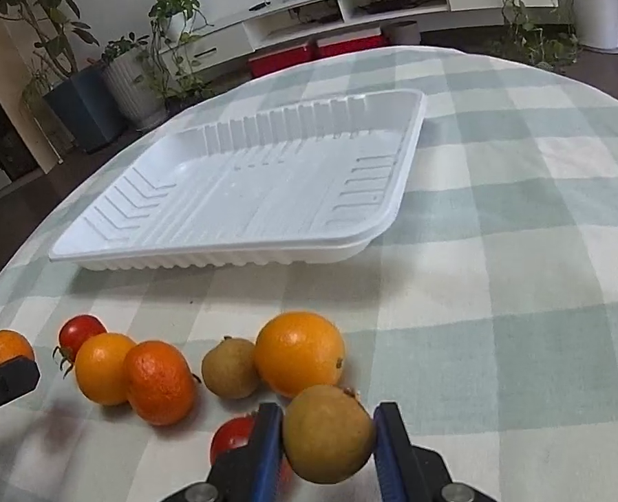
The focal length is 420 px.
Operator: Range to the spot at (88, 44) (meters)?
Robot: 2.17
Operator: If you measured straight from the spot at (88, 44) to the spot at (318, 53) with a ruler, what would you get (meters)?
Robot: 1.46
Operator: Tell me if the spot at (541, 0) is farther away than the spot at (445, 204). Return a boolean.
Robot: true
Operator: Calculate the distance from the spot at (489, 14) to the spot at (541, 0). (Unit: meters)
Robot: 0.30
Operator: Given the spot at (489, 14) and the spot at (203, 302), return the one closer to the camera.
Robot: spot at (203, 302)
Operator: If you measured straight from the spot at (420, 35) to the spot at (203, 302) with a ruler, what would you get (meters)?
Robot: 2.19
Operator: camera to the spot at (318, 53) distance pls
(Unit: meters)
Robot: 2.03
